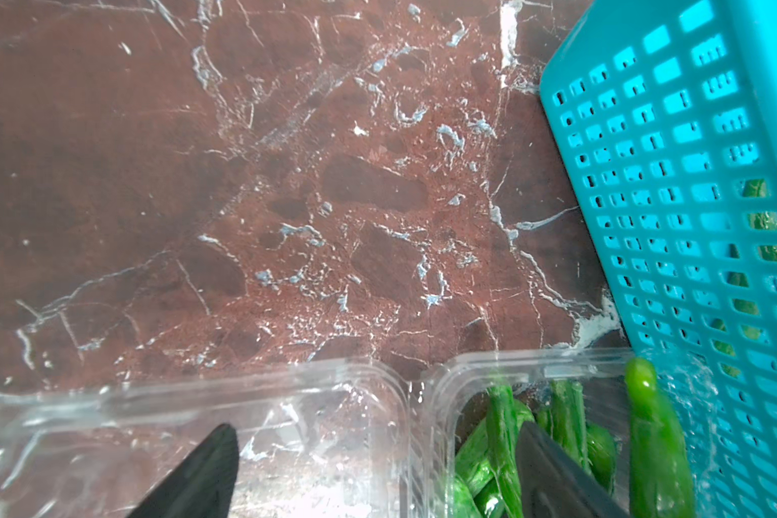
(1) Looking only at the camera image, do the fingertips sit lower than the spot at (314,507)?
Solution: No.
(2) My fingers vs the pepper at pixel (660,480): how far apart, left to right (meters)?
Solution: 0.109 m to the right, approximately.
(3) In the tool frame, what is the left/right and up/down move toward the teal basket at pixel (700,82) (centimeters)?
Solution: It's 10.1 cm to the right and 8.2 cm up.
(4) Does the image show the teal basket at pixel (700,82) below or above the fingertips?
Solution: The teal basket at pixel (700,82) appears above the fingertips in the image.
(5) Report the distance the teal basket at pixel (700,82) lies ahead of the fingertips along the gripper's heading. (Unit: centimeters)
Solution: 5.2 cm in the pointing direction.
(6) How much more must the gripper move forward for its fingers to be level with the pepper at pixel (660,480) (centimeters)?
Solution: About 1.5 cm along the axis.
